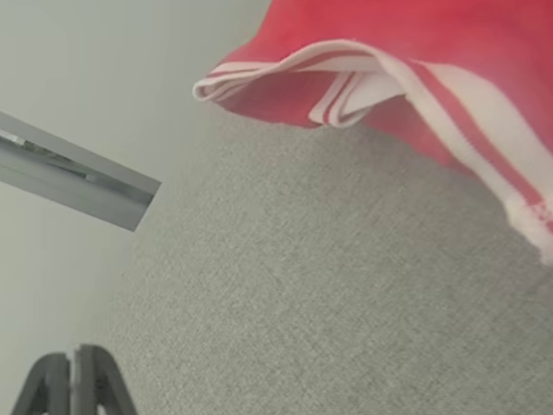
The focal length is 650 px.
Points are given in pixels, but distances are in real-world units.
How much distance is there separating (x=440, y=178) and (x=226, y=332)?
11.7 centimetres

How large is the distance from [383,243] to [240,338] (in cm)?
8.1

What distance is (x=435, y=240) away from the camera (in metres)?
0.246

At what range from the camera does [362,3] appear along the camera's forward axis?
229 millimetres

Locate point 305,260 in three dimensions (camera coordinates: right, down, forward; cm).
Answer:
(1.2, 2.3, 29.6)

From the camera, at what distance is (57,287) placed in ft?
2.514

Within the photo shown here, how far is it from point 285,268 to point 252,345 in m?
0.037

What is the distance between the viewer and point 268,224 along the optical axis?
1.083 ft

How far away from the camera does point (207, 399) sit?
30.2 centimetres

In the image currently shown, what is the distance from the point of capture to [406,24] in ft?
0.687

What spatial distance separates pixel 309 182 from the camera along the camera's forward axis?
0.319m

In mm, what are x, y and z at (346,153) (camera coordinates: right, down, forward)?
(27, -22, 308)

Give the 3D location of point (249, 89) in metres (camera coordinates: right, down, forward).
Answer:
(-0.011, -0.044, 0.262)

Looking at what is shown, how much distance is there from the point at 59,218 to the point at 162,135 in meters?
0.150

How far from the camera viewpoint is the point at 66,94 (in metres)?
0.696

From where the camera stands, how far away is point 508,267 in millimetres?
221

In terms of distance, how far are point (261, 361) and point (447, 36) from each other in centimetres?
14.9
